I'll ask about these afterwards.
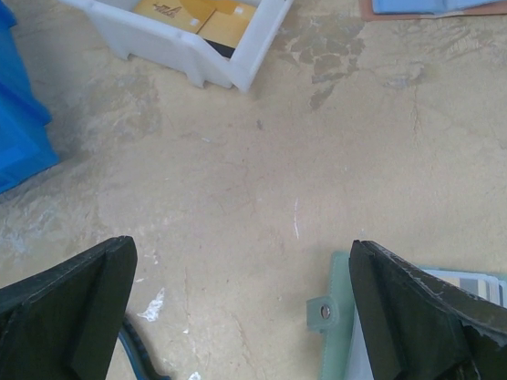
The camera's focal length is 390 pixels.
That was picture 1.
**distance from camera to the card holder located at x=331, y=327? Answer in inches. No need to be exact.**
about 12 inches

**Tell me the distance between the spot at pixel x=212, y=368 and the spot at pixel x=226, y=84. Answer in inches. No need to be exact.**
about 10 inches

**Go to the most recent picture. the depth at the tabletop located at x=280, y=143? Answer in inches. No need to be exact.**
about 15 inches

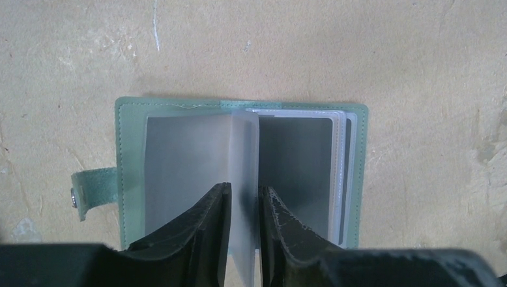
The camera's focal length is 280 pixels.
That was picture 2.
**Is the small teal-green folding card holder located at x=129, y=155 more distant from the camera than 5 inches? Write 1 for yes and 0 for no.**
1

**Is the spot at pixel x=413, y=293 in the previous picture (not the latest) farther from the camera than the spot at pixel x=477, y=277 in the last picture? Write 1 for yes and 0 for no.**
1

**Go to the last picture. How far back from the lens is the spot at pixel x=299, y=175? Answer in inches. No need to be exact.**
about 7 inches

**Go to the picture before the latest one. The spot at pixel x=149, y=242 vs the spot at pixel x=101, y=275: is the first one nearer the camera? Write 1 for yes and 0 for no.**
0

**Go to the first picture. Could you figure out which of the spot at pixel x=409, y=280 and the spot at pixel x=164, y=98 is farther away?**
the spot at pixel x=164, y=98

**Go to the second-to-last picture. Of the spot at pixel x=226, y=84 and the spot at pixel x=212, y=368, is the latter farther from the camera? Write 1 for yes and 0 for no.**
0

